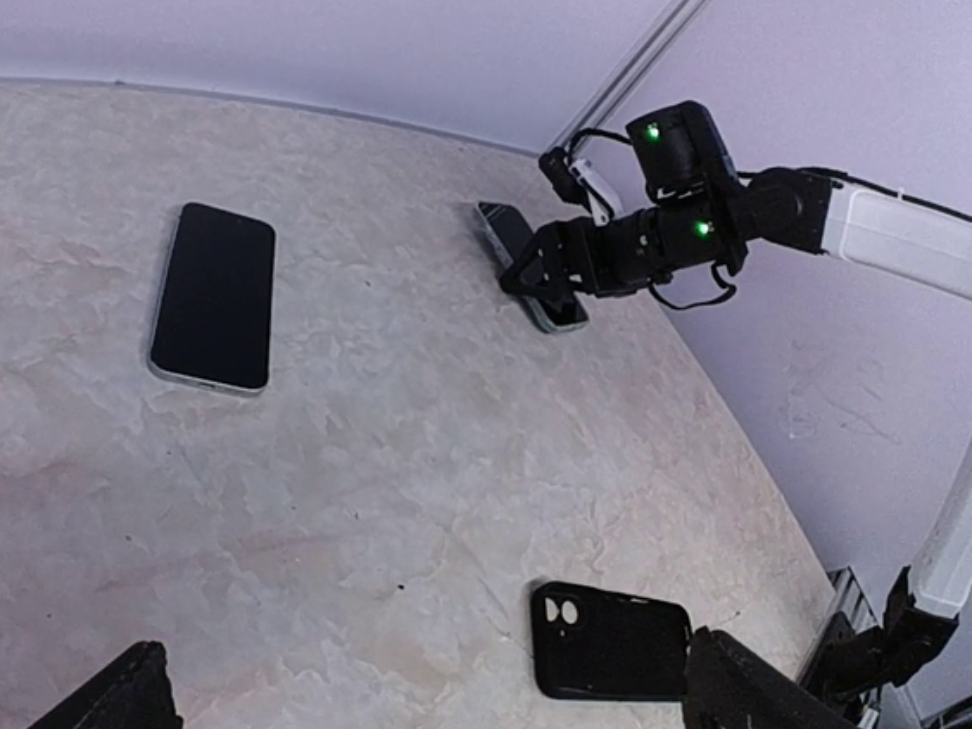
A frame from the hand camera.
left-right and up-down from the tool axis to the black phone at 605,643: 11.9 cm to the right / 22.8 cm down.
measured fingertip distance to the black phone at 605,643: 31.7 cm.
